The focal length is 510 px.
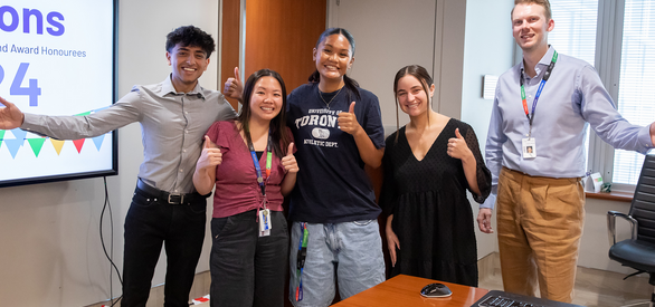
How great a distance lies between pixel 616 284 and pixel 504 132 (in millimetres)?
2417

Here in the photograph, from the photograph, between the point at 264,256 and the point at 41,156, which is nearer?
the point at 264,256

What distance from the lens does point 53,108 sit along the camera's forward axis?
2.55 metres

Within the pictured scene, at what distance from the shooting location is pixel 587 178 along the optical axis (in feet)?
13.9

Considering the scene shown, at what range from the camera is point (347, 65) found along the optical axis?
7.27 ft

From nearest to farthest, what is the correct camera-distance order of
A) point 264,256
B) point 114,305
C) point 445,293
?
1. point 445,293
2. point 264,256
3. point 114,305

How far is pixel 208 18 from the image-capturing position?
136 inches

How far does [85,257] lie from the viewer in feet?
9.37

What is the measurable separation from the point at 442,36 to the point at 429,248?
2.25 meters

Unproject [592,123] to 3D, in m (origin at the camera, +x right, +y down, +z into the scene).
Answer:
(1.17, -0.13, 2.22)

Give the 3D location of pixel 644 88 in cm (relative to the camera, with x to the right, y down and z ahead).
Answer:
(261, -53, 417)

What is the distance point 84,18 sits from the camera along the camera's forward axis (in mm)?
2663

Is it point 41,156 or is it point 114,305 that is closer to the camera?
point 41,156

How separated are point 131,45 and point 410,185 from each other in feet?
6.09

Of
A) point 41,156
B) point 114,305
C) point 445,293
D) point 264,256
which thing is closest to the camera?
point 445,293

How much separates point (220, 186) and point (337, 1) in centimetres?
283

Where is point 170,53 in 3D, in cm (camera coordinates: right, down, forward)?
(-73, -47, 239)

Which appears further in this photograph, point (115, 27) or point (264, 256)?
point (115, 27)

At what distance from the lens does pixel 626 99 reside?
4.24m

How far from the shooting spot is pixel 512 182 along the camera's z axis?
2.37 meters

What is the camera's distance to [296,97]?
233 cm

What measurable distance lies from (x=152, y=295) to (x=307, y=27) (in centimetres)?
232

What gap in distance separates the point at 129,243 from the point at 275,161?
2.67 feet
